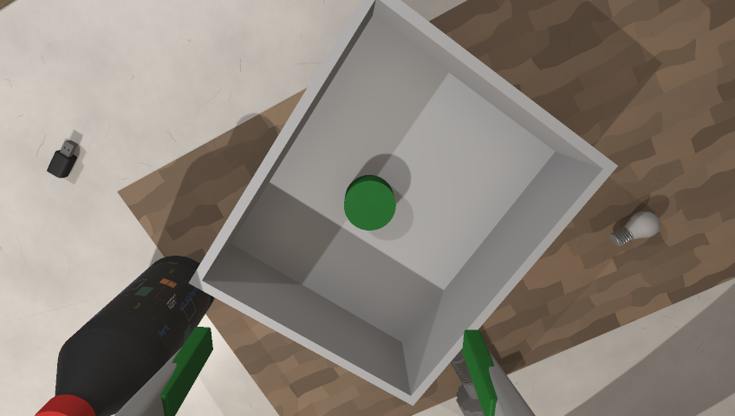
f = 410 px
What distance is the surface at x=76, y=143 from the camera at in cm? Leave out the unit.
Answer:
36
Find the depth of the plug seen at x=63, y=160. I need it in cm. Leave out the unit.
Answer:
35
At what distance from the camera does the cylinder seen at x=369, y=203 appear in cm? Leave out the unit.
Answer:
36
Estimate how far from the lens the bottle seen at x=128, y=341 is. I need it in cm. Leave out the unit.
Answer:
28
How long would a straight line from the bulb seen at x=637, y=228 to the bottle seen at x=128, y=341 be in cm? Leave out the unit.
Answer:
42
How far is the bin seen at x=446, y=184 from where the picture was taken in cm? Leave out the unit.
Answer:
38
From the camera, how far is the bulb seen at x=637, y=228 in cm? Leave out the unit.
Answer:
37
